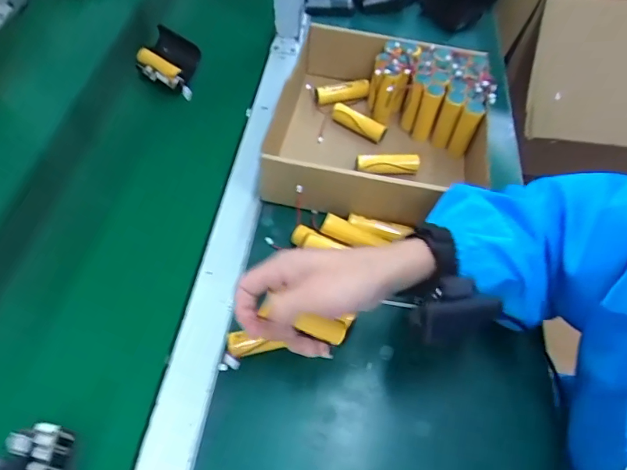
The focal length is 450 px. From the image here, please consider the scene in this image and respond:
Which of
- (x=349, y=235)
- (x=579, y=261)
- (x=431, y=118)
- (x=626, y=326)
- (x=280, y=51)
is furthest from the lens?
(x=280, y=51)

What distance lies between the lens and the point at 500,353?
14.91 inches

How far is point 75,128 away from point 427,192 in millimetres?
689

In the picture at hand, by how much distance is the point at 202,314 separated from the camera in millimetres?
420

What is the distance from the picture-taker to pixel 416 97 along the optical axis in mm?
511

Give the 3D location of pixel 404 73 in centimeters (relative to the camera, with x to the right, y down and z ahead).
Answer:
(10.5, -18.6, 51.7)

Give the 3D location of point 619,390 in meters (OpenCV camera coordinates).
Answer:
(0.205, 0.105, 0.301)

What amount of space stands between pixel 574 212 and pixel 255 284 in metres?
0.261

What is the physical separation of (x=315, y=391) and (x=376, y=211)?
0.189 m

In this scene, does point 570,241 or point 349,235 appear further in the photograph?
point 349,235

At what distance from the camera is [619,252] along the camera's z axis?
1.040ft

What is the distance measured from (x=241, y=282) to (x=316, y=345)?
0.073 m

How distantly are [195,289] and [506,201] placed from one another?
29.4cm

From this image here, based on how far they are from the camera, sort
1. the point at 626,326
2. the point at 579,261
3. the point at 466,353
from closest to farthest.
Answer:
1. the point at 626,326
2. the point at 579,261
3. the point at 466,353

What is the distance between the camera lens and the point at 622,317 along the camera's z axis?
0.965ft

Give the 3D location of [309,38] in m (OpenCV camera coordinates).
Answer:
(-0.005, -0.251, 0.569)

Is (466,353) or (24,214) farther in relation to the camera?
(24,214)

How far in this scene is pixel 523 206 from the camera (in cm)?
36.5

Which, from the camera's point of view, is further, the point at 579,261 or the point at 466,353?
the point at 466,353

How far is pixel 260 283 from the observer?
32.4 cm

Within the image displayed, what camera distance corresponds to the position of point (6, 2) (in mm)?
677

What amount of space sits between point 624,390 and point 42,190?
0.891m

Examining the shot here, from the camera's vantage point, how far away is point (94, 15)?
30.28 inches
